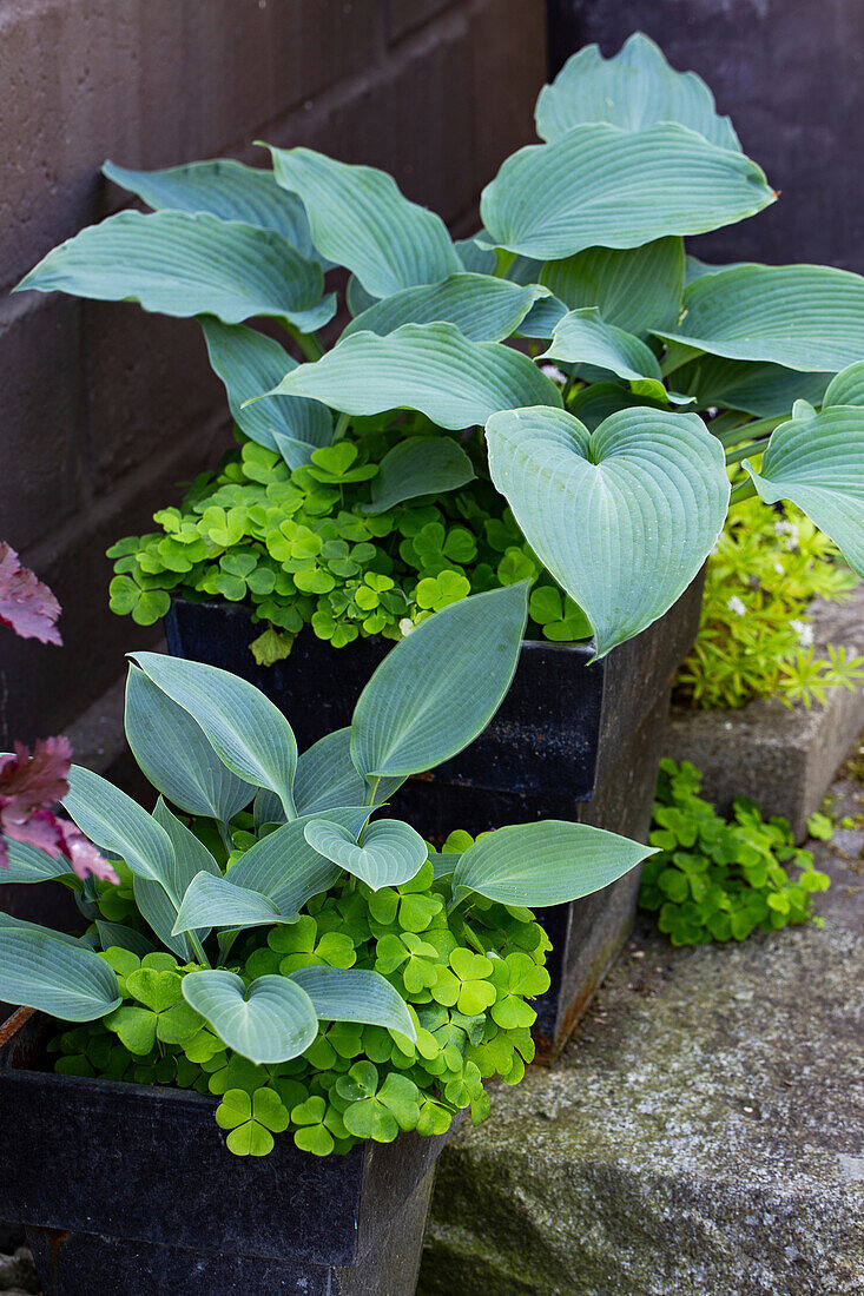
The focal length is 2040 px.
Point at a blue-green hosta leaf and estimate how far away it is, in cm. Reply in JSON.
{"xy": [188, 269], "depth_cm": 148.9}
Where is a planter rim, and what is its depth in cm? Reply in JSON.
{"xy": [526, 645], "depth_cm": 132.9}
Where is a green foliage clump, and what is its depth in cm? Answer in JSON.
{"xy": [343, 1057], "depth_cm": 113.1}
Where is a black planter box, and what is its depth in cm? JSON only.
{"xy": [507, 764], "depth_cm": 136.4}
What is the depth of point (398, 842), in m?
1.163
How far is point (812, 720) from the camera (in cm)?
176.9
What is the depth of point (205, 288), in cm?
148.2
